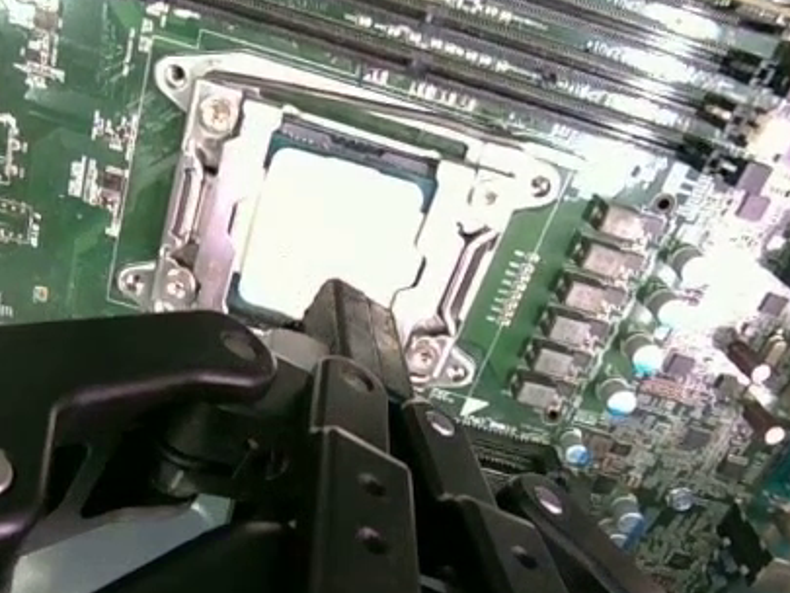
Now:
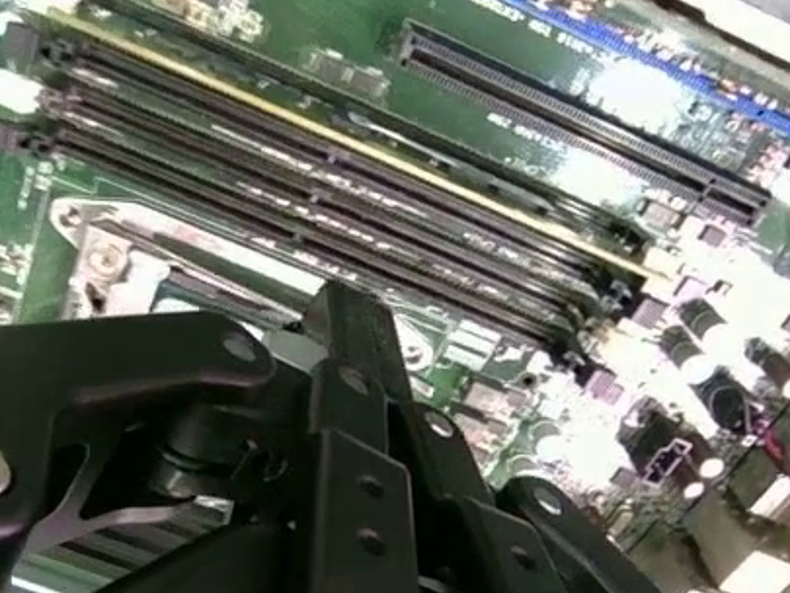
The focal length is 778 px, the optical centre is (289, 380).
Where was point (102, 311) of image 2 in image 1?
[214, 174]
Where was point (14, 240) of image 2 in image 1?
[120, 112]
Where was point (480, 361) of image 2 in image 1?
[611, 188]
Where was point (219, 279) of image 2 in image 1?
[334, 125]
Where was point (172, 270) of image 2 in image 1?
[284, 119]
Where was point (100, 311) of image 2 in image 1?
[212, 174]
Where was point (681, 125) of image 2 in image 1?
out of view
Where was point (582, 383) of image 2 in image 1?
[733, 182]
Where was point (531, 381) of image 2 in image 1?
[667, 204]
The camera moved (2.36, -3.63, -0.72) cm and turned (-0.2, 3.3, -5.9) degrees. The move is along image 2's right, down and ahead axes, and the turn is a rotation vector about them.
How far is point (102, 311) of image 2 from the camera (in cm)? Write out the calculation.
Same point in image 1: (214, 174)
Lens distortion: small
With the camera's turn undone = (214, 174) rotated by (0.2, -3.3, 5.9) degrees = (190, 161)
Disparity in y = 161 - 311 = -150 px
Pixels from centre = 161 - 380 = -219 px
Depth = (focal length · move down - pixels from centre · move ahead) / disparity = (778 · (-3.63) - (-219) · (-0.72)) / (-150) = (-2824.14 - 157.68) / (-150) = -2981.82 / (-150) = 19.9 cm
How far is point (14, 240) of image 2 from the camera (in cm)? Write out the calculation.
Same point in image 1: (120, 112)
Lens distortion: small
With the camera's turn undone = (120, 112) rotated by (0.2, -3.3, 5.9) degrees = (101, 87)
Disparity in y = 87 - 240 = -153 px
Pixels from centre = 87 - 380 = -293 px
Depth = (focal length · move down - pixels from centre · move ahead) / disparity = (778 · (-3.63) - (-293) · (-0.72)) / (-153) = (-2824.14 - 210.96) / (-153) = -3035.1 / (-153) = 19.8 cm
